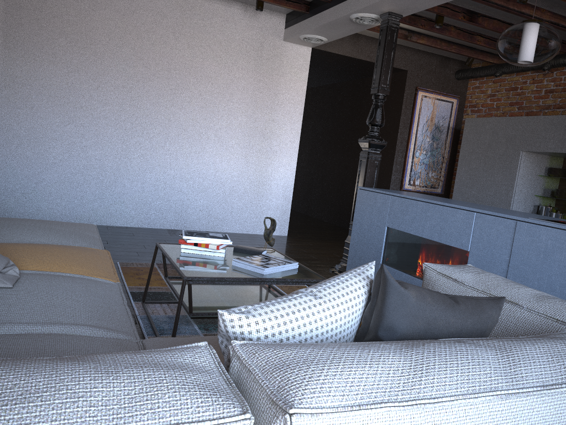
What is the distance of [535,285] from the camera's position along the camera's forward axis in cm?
263

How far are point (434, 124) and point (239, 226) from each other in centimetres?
322

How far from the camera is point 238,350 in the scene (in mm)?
878

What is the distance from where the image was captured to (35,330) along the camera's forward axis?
4.79 ft

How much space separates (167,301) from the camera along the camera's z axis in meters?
3.03

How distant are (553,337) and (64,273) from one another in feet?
5.90

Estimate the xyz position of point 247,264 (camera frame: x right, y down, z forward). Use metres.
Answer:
(-0.19, 0.26, 2.55)

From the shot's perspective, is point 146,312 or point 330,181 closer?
point 146,312

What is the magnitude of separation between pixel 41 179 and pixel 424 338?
16.4ft

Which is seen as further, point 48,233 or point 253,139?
point 253,139

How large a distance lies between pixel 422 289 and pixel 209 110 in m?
4.96

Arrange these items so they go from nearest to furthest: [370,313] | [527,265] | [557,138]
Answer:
[370,313] → [527,265] → [557,138]

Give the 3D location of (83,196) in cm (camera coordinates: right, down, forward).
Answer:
(-219, -21, 538)

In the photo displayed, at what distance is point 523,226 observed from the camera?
2.72 metres

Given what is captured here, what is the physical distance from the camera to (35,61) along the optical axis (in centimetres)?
500

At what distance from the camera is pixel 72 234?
9.79 feet

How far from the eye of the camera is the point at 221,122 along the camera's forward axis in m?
5.87

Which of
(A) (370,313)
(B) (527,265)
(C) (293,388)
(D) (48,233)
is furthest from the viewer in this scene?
(D) (48,233)

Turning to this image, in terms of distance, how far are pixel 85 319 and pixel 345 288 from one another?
36.5 inches

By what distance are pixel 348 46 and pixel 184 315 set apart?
4.68 meters

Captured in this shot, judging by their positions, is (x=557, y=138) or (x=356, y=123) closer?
(x=557, y=138)

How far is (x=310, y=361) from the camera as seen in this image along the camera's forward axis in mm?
821

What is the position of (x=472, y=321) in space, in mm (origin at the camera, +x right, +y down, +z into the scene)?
(473, 264, 1226)
